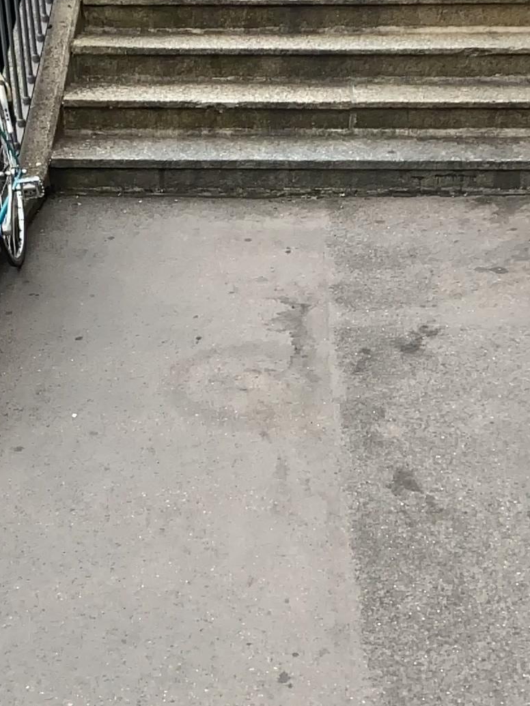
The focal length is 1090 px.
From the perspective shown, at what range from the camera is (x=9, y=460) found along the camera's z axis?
2.83 meters

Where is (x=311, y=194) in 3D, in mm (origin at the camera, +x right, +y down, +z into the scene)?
(197, -682, 4638)

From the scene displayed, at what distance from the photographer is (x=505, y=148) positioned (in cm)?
483

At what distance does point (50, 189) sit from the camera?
479 cm

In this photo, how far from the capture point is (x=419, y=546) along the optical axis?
2502mm

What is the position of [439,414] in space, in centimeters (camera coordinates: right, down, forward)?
(48, 17, 302)

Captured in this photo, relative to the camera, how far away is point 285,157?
4.77 metres

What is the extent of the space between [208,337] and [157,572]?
1168 millimetres

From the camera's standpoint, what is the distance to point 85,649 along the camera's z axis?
222 centimetres

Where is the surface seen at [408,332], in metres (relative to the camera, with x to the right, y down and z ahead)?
(0.46, -0.07, 3.47)

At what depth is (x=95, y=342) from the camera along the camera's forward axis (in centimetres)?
345

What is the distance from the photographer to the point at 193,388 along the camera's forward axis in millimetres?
3178

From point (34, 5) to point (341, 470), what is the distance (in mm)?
2742

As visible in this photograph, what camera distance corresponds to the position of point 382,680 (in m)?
2.14
